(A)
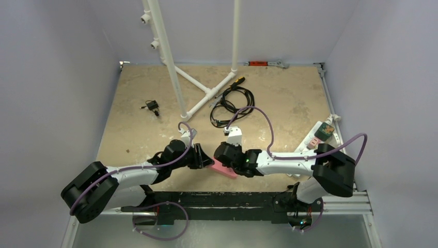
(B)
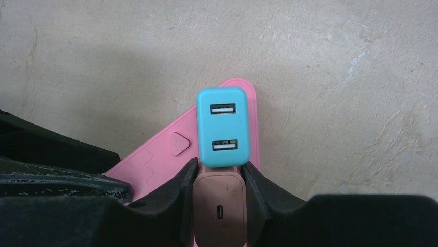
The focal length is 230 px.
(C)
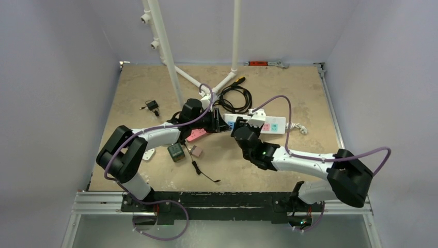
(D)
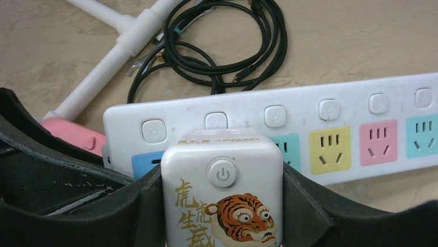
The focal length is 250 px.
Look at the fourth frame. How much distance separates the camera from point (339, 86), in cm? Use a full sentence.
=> The depth of point (339, 86) is 17.5 centimetres.
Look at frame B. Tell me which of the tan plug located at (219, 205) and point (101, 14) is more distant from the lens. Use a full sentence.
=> Of the tan plug located at (219, 205) and point (101, 14), the camera is farther from point (101, 14).
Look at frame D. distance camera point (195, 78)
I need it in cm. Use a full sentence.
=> The estimated depth of point (195, 78) from the camera is 31.5 centimetres.
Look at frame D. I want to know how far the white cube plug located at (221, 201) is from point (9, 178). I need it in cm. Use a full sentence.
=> As the crow flies, the white cube plug located at (221, 201) to point (9, 178) is 10.4 centimetres.
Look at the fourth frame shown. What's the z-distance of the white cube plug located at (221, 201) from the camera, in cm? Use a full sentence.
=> The picture puts the white cube plug located at (221, 201) at a depth of 11.0 centimetres.
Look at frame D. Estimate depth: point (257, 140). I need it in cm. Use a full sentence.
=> From where the picture was taken, point (257, 140) is about 12.0 centimetres away.
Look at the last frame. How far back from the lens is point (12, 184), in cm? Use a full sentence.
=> Point (12, 184) appears at a camera distance of 12.3 centimetres.
